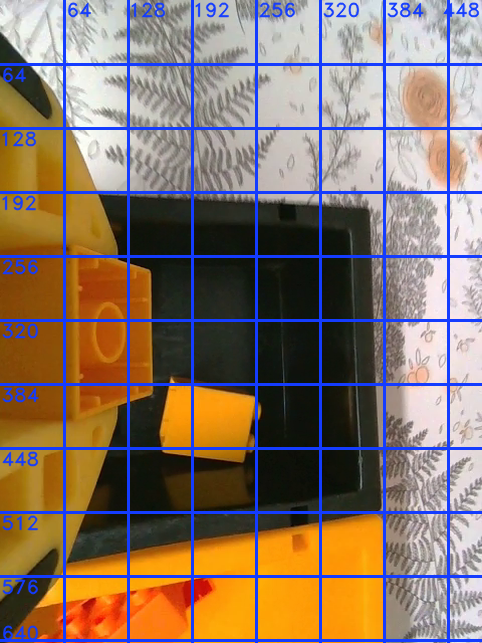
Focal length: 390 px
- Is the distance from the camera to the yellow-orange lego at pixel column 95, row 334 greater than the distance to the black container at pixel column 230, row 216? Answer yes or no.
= no
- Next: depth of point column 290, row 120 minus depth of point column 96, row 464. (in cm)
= 15.2
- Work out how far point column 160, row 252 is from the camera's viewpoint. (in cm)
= 18.3
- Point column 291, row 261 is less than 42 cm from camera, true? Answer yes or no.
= yes
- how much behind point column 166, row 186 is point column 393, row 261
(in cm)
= 3.3
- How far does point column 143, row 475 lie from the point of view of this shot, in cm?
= 16.7
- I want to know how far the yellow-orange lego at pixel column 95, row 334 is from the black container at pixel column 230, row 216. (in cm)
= 7.2
